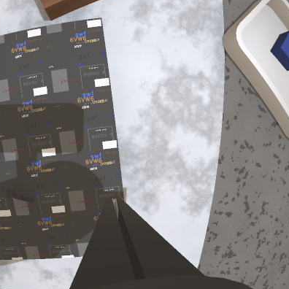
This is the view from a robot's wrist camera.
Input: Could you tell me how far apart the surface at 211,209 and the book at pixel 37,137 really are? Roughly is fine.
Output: Approx. 19 centimeters.
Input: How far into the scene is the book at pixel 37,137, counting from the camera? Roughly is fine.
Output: Approx. 20 centimeters.
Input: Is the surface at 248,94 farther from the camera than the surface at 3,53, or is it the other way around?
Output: The surface at 248,94.
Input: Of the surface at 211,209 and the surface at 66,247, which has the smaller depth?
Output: The surface at 66,247.
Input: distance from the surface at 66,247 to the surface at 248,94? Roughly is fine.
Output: Approx. 24 centimeters.
